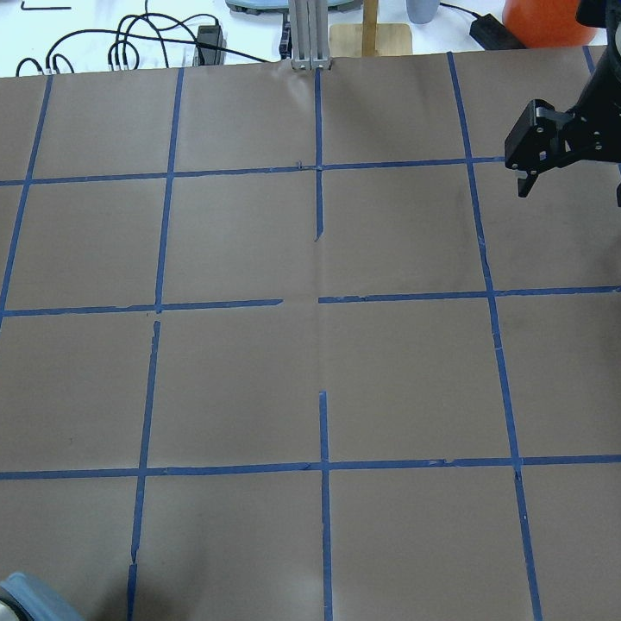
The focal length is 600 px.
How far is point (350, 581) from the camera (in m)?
0.72
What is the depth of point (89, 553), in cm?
76.0
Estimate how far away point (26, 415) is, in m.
0.84
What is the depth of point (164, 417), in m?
0.82
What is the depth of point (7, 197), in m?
0.99
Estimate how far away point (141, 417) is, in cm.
82.6
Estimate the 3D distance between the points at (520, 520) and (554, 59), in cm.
77.7
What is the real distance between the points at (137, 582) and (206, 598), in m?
0.09
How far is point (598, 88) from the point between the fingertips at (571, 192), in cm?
14.8
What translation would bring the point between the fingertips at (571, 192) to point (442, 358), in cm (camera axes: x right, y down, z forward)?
-6.2, 17.8, 26.9
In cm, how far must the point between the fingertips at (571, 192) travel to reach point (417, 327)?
33.4
